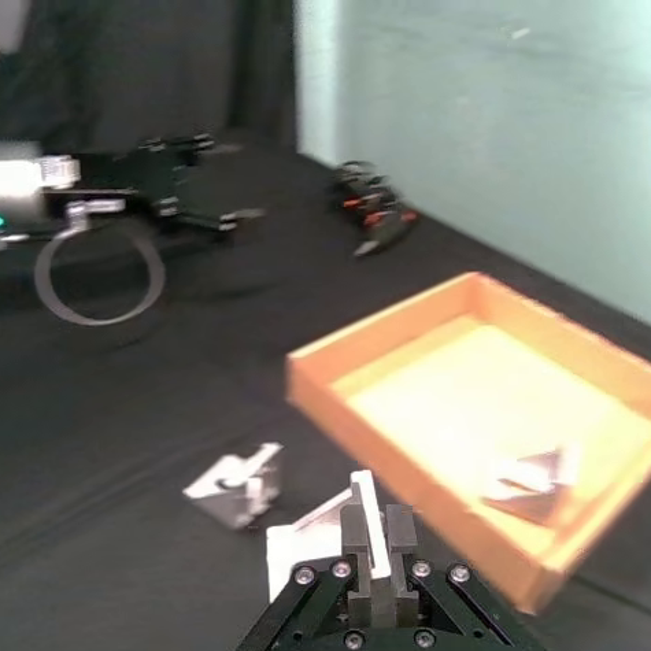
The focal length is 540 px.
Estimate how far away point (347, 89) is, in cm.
111.7
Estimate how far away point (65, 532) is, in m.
0.287
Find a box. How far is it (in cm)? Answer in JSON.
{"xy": [468, 373], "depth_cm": 41.7}
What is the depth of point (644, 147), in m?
0.703
